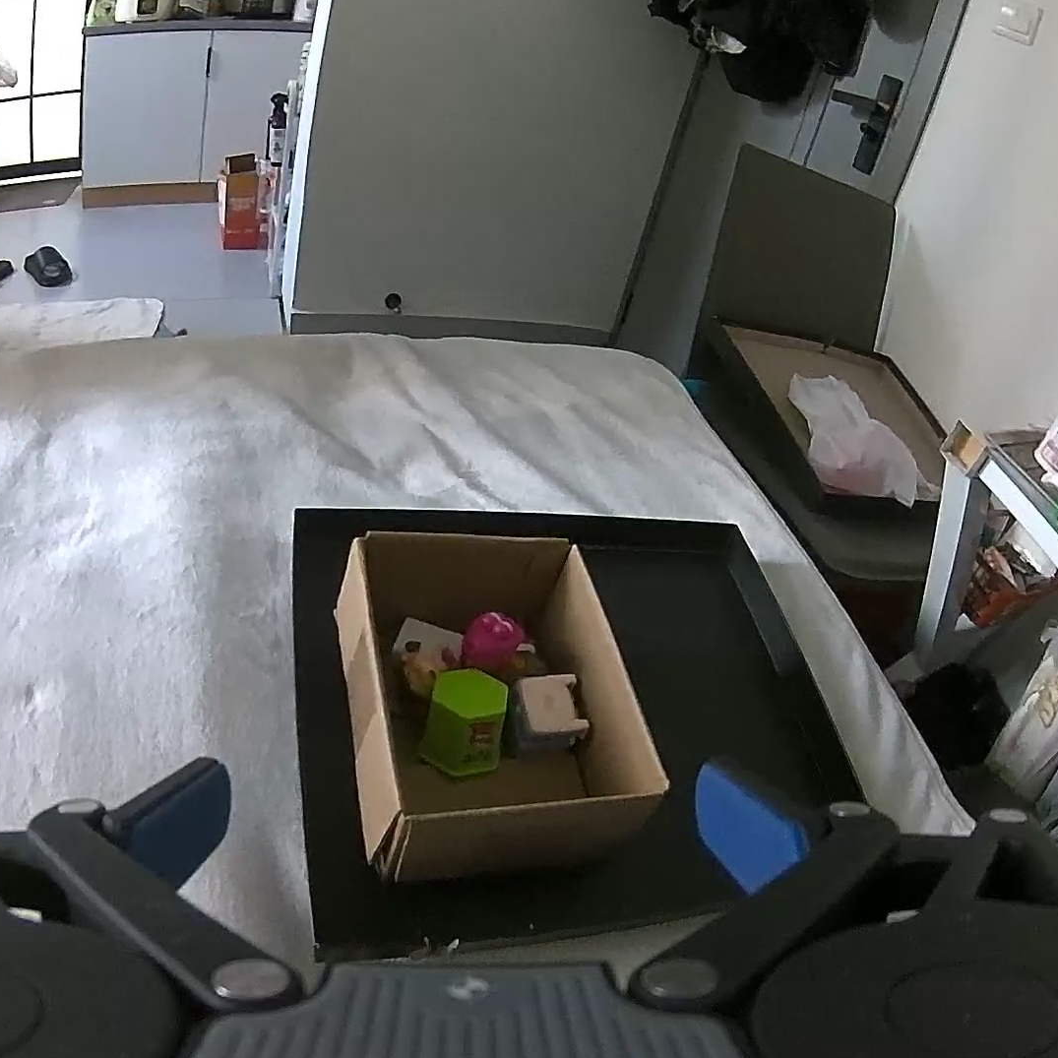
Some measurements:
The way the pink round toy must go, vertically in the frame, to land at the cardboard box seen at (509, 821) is down.
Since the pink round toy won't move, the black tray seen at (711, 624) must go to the left in the image to meet it.
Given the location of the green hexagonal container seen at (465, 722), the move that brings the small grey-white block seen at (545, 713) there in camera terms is 51 millimetres left, 1 millimetre down and 28 millimetres back.
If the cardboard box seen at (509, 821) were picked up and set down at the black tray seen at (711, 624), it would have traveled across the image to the right.
